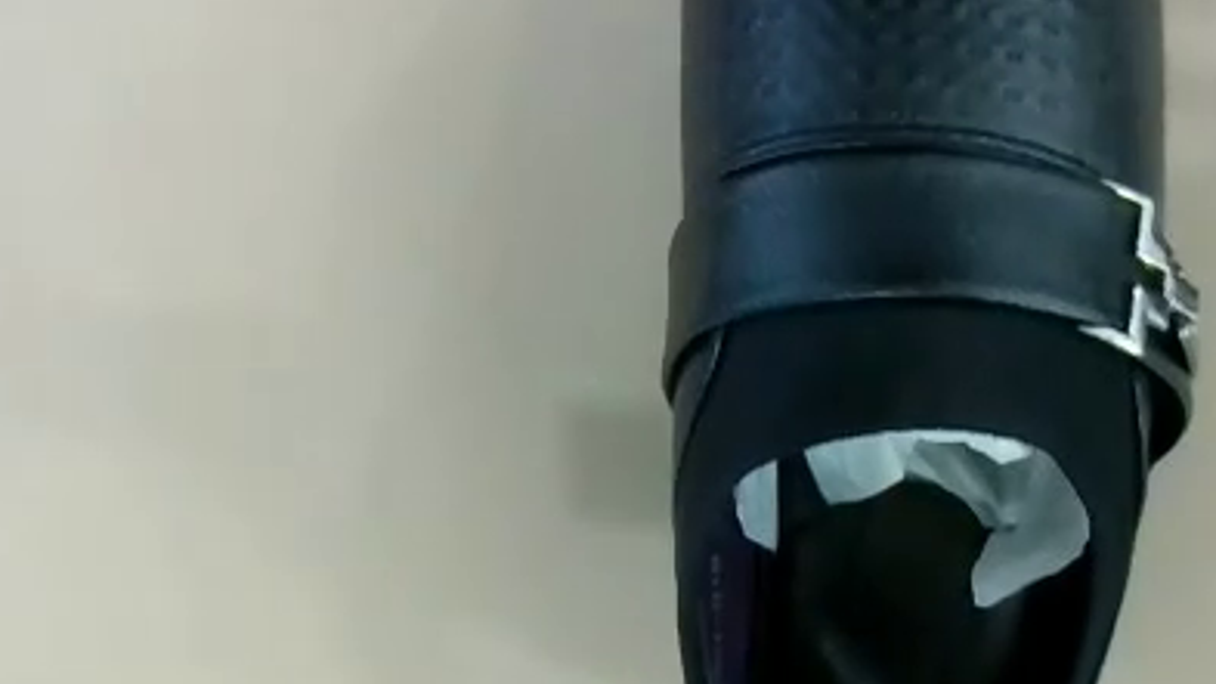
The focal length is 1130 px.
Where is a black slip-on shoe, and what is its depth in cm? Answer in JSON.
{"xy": [926, 78], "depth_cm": 14.5}
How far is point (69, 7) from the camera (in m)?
0.234
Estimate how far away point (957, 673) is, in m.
0.170
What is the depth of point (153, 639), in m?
0.301
